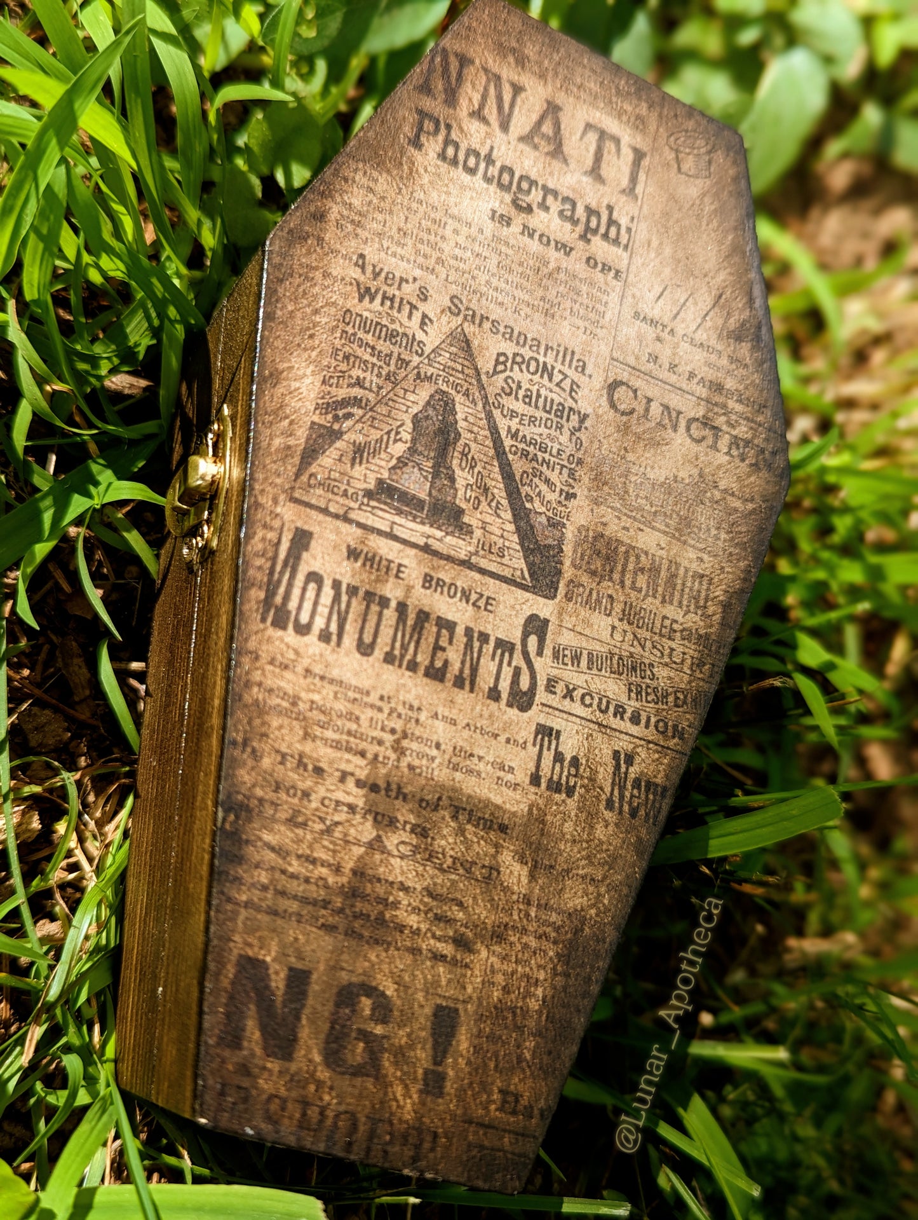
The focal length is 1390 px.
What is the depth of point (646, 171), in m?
0.232
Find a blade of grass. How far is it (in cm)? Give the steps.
Location: (751, 828)
Edges: (651, 859), (839, 803)
Size in the image = √((839 - 651)² + (859 - 803)²) = 196 px
Actual size ≈ 3.3 cm
Depth = focal length × actual size / size in the image = 1390 × 3.3 / 196 = 23.4 cm
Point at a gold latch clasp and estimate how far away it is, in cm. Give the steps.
Location: (201, 492)
Edges: (188, 565), (225, 403)
Size in the image = √((225 - 188)² + (565 - 403)²) = 166 px
Actual size ≈ 2.6 cm
Depth = focal length × actual size / size in the image = 1390 × 2.6 / 166 = 21.8 cm
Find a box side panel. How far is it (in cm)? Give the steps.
Location: (185, 749)
Edges: (149, 1097), (258, 255)
Size in the image = √((258 - 149)² + (1097 - 255)²) = 849 px
Actual size ≈ 12.9 cm
Depth = focal length × actual size / size in the image = 1390 × 12.9 / 849 = 21.1 cm
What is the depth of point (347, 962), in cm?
20.1
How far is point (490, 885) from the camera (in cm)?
20.9
